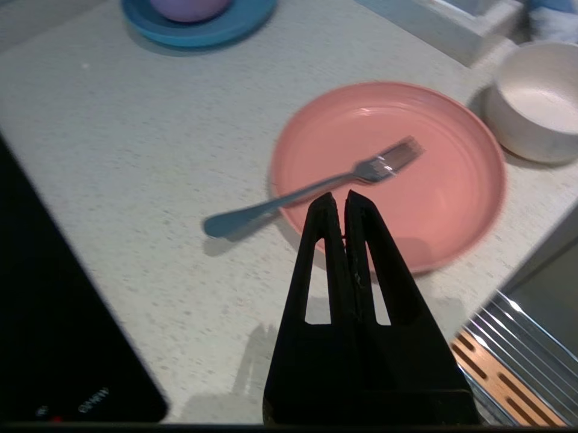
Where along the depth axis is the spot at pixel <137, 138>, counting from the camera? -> 16.1 in
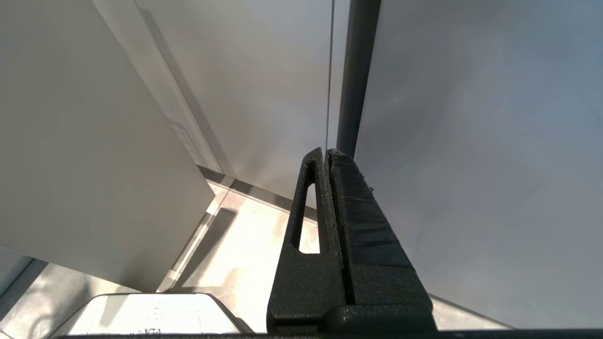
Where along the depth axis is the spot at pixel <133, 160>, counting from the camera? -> 21.5 in
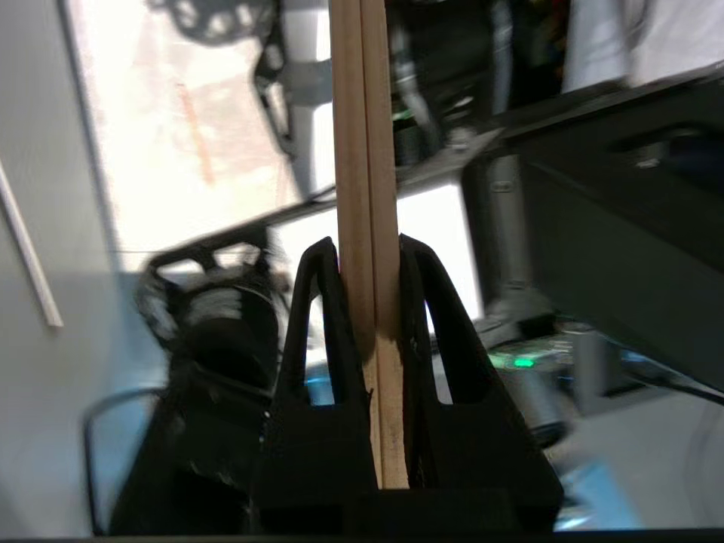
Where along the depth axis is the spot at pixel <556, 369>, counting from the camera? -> 18.6 in
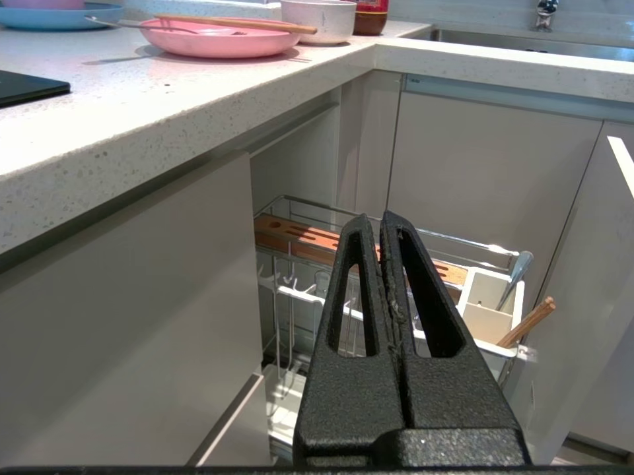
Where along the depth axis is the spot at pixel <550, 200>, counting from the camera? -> 27.6 in
